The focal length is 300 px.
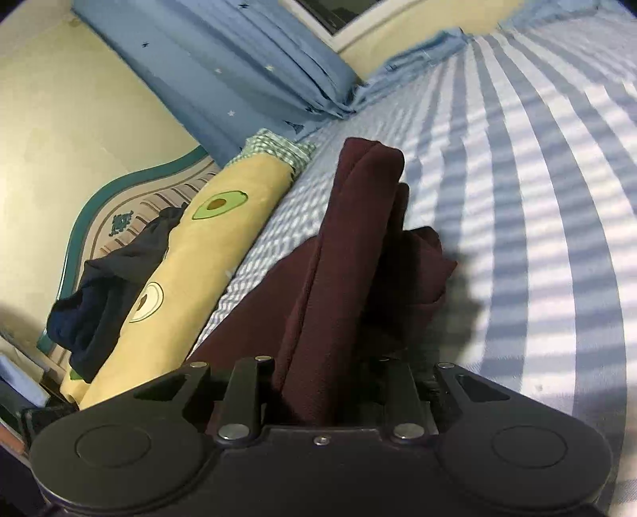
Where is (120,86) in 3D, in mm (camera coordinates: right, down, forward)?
(-1163, -1078, 1148)

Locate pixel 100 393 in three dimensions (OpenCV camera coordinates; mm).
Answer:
(-476, 254, 464)

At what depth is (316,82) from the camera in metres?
0.966

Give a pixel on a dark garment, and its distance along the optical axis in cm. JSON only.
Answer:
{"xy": [104, 286], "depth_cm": 64.9}

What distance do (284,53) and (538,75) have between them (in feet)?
3.089

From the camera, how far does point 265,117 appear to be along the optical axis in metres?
1.331

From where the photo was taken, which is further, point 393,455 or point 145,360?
point 145,360

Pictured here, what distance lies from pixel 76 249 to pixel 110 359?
32.27 inches

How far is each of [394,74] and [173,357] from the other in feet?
3.653

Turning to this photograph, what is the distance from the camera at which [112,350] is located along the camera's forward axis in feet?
1.963

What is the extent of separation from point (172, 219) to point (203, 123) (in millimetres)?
827

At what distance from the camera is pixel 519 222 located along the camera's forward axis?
0.208 meters

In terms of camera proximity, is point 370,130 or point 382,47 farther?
point 382,47

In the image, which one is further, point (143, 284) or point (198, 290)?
point (143, 284)

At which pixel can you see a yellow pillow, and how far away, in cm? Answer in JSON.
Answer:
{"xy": [187, 255], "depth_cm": 62.0}

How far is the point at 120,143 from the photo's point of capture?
1.180m

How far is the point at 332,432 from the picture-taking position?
0.200 feet

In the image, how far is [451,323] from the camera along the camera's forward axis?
0.202m

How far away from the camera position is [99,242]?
106.3cm
